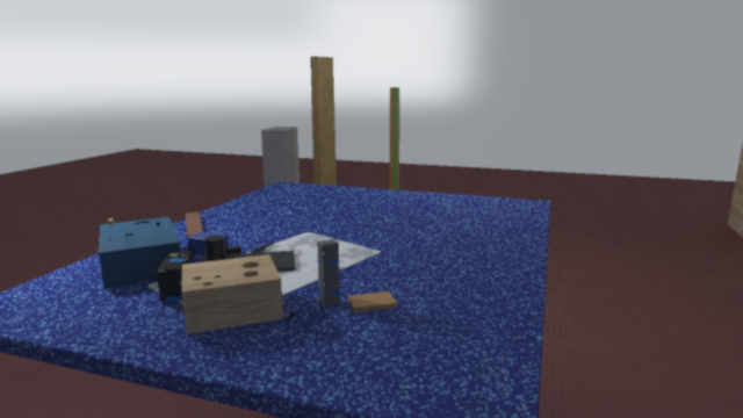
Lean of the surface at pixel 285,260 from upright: 90 deg
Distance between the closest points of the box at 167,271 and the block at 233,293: 0.9 cm
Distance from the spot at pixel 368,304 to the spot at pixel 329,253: 10.2 cm
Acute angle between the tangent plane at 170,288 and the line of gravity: 0 deg
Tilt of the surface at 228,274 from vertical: 90 deg
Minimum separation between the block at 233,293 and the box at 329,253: 6.4 cm
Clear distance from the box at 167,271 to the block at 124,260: 2.3 cm
